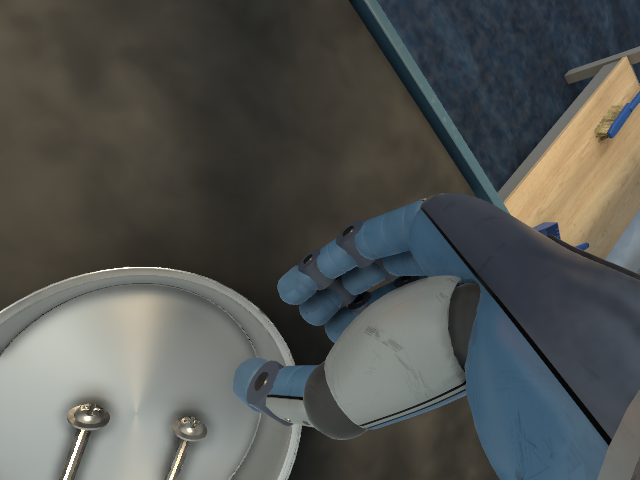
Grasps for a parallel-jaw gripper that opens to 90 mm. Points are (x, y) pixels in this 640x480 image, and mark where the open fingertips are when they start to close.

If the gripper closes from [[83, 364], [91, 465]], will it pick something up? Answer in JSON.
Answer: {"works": false, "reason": "blocked"}

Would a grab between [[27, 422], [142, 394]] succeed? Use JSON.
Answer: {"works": true}

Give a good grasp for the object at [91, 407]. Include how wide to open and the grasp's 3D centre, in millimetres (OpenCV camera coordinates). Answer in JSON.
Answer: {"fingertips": [[78, 440], [101, 376]], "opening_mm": 30, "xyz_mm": [-104, 76, 183]}

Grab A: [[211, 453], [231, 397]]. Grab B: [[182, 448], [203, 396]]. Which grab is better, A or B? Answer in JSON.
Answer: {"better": "B", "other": "slips"}

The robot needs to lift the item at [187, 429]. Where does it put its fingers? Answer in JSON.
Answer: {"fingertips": [[179, 451], [197, 392]]}

